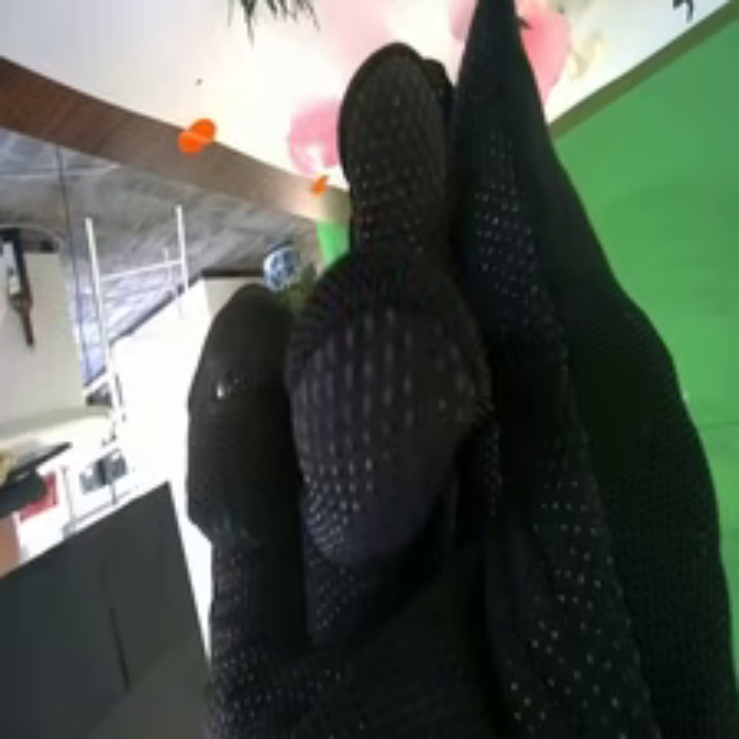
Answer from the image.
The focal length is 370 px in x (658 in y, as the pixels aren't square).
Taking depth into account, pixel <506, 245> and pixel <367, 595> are 1.7 in apart.
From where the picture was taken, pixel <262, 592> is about 2.9 in away.
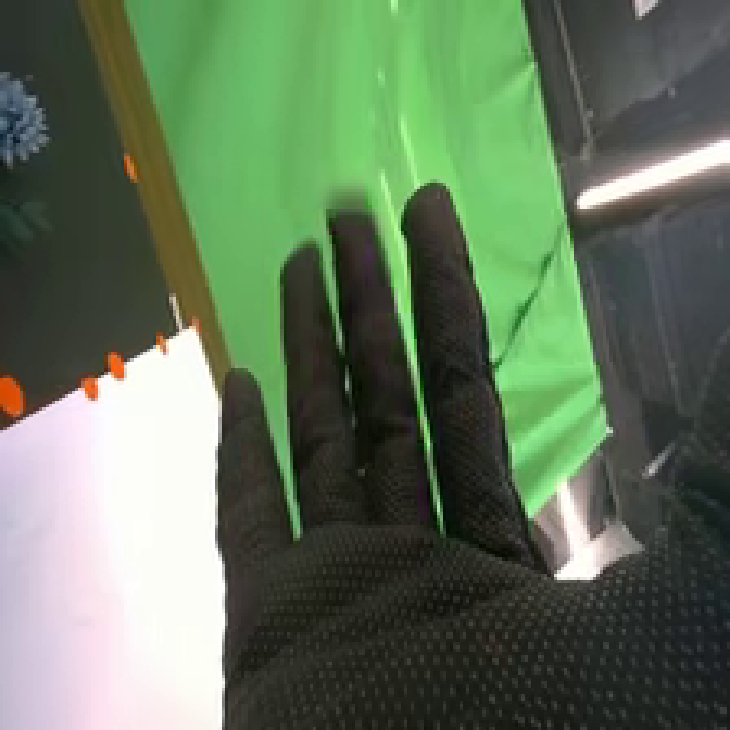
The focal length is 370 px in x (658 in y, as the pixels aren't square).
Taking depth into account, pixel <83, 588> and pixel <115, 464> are 2.4 in apart.
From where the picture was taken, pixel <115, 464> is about 10.0 in away.
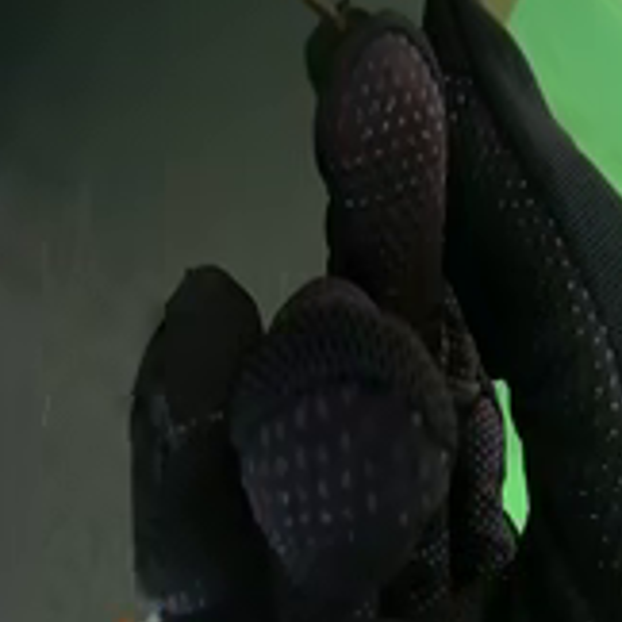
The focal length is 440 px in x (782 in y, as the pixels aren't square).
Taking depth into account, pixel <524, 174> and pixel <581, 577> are 1.3 in apart.
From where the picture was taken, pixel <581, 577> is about 2.1 in away.
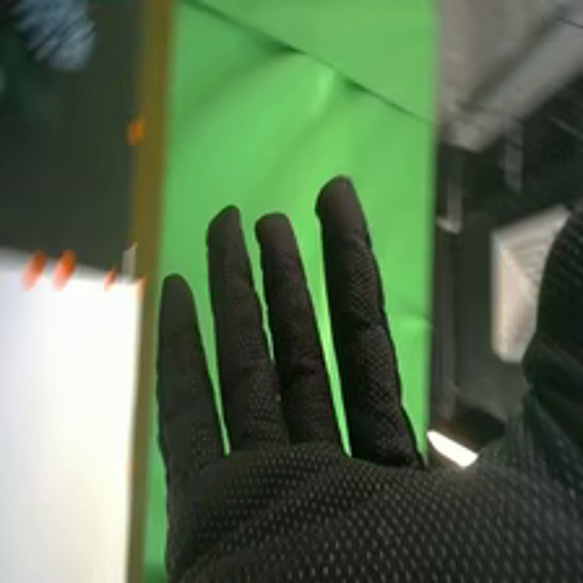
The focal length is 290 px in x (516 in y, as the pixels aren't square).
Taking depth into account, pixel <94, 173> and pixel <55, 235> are 2.5 in apart.
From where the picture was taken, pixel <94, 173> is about 11.0 in away.
